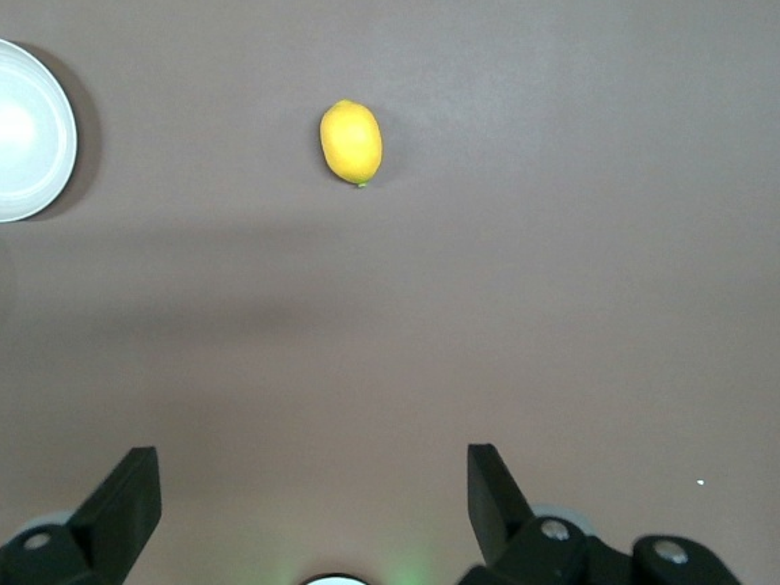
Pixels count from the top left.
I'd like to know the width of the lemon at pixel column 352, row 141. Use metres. 0.066
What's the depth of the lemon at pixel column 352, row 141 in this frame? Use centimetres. 53.6
